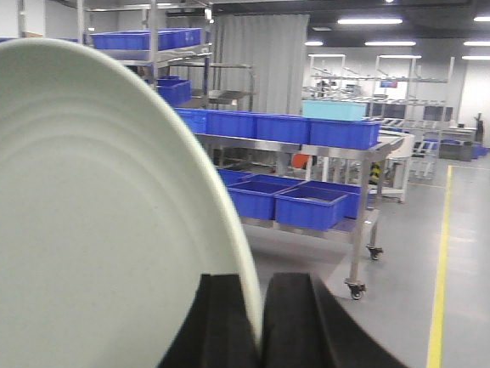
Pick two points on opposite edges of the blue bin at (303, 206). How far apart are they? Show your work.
True span ≈ 38.1 cm
Edges: (276, 202), (343, 212)
Apparent span = √((343 - 276)² + (212 - 202)²) = 68 px
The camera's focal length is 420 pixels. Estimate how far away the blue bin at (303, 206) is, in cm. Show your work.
Distance = focal length · true span / apparent span = 420 · 38.1 / 68 = 235.3 cm
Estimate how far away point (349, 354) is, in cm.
7.7
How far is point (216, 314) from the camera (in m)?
0.094
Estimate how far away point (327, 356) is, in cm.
7.9
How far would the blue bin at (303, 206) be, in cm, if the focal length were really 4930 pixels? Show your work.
Distance = focal length · true span / apparent span = 4930 · 38.1 / 68 = 2762.2 cm
